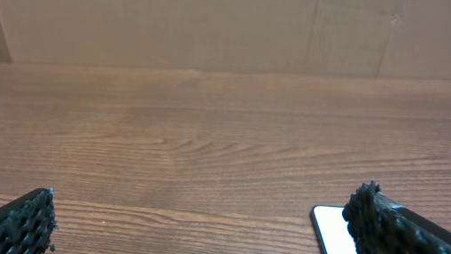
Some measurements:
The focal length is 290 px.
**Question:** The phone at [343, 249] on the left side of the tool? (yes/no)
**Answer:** no

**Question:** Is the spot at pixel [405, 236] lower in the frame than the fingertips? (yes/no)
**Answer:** yes

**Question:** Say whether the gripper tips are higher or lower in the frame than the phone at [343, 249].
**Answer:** higher

